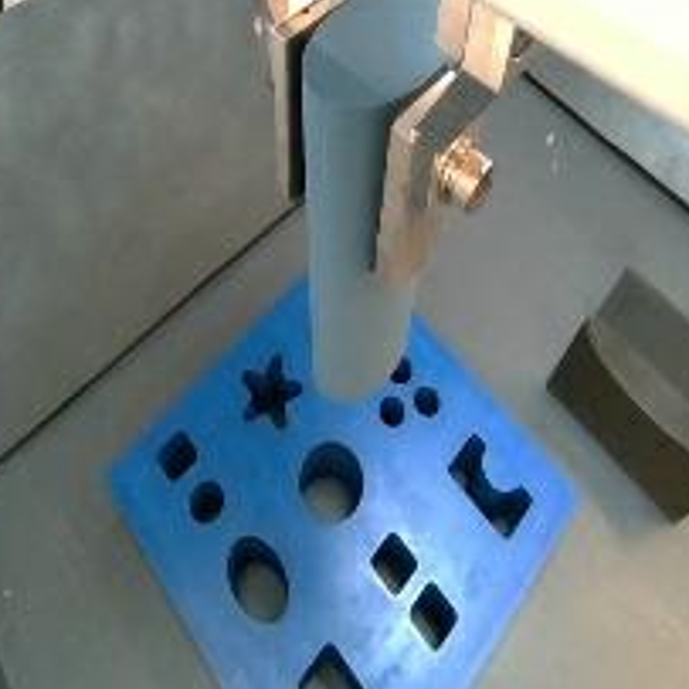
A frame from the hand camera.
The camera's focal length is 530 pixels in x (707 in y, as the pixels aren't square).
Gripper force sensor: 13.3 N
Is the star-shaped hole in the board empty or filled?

Empty

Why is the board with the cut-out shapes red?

The board with the cut-out shapes is blue, not red.

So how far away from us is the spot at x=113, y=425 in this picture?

approx. 41.6cm

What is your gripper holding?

You are holding a smooth grey-blue rod between your metal fingers.

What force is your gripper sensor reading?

13.3 N

